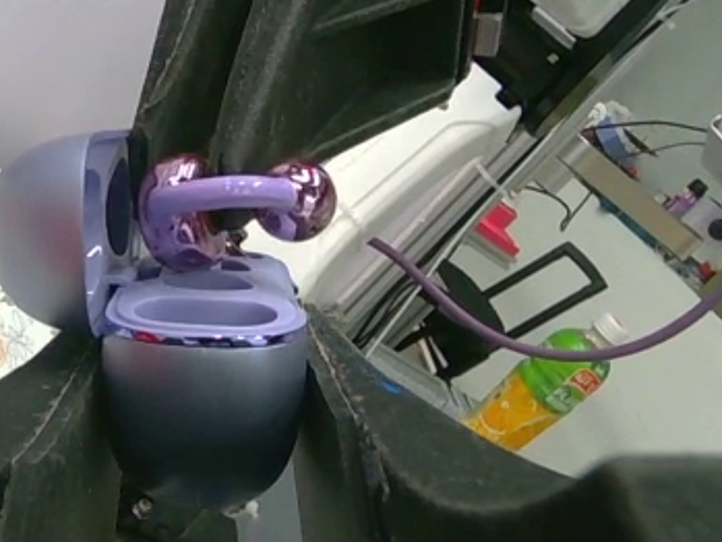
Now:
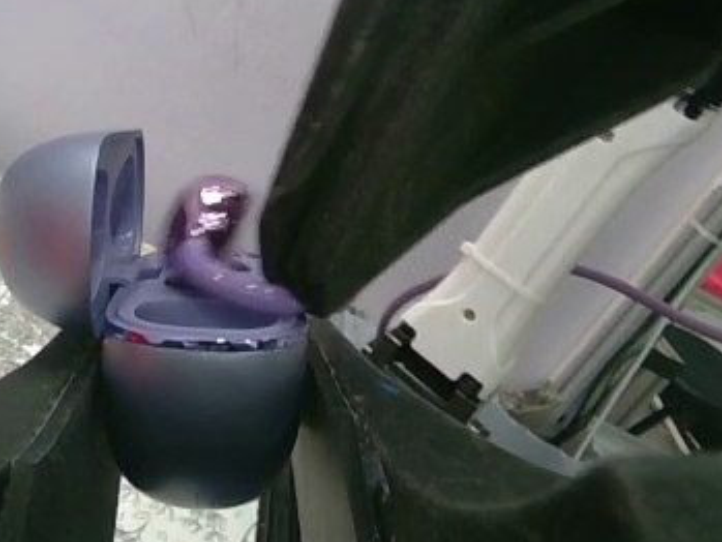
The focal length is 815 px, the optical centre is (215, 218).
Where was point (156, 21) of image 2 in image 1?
out of view
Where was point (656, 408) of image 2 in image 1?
[414, 329]
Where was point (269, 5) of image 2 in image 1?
out of view
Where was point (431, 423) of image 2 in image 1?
on the gripper
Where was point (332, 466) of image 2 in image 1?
on the gripper
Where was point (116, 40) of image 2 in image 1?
out of view
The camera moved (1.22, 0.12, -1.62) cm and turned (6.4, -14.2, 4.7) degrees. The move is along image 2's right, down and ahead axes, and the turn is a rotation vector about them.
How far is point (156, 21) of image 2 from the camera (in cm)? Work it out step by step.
Match in image 1: out of view, so can't triangulate
Depth ≈ 71.7 cm
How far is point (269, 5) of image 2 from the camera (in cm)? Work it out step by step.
Match in image 1: out of view, so can't triangulate
Depth ≈ 70.1 cm
